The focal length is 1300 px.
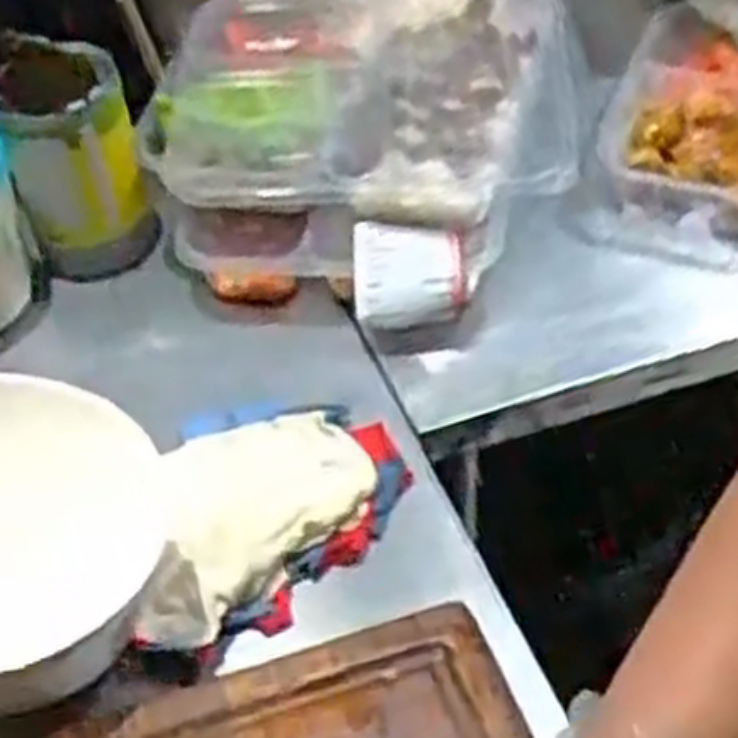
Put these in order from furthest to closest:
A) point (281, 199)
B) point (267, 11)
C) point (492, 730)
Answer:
point (267, 11) → point (281, 199) → point (492, 730)

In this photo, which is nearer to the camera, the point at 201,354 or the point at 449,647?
the point at 449,647

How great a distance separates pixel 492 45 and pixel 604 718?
0.484 meters

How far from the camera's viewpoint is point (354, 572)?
0.626 metres

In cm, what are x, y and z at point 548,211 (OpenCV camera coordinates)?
(10.4, -9.1, 78.4)

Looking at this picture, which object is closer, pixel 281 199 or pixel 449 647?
pixel 449 647

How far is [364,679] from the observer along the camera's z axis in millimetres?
528

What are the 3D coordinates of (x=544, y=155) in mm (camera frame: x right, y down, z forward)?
(100, -121, 772)

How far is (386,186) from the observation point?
71.6 cm

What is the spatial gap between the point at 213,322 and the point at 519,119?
0.202 metres

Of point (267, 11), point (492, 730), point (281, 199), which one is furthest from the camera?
point (267, 11)

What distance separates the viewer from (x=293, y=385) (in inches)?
28.83

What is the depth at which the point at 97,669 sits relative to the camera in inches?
22.00

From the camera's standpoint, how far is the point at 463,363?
28.59 inches

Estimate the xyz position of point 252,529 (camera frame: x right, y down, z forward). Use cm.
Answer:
(-5.5, 7.5, 60.4)

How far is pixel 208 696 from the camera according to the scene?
0.525 m

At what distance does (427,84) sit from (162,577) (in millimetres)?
330

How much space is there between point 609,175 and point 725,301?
0.108m

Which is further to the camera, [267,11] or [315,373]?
[267,11]

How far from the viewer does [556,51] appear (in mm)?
778

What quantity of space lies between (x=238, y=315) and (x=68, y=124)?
0.144 metres

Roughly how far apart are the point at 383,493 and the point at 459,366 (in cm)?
10.8

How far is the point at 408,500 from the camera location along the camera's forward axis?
0.651m
